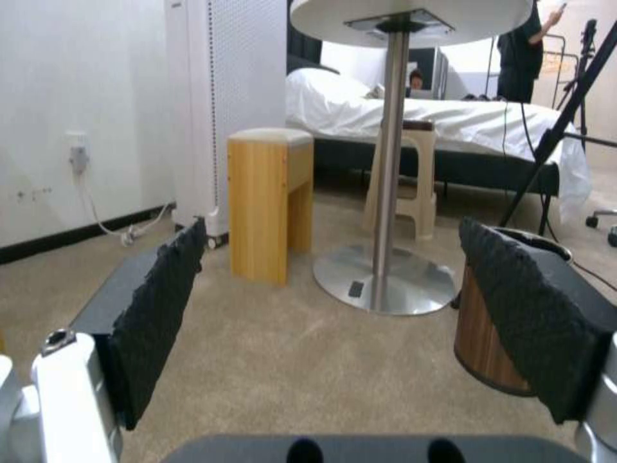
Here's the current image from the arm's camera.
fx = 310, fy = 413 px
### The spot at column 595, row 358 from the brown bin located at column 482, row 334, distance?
833 millimetres

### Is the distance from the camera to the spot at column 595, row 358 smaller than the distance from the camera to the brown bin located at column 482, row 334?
yes

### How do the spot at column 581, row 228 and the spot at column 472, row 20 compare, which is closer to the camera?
the spot at column 472, row 20

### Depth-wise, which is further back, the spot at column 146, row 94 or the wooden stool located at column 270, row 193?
the spot at column 146, row 94

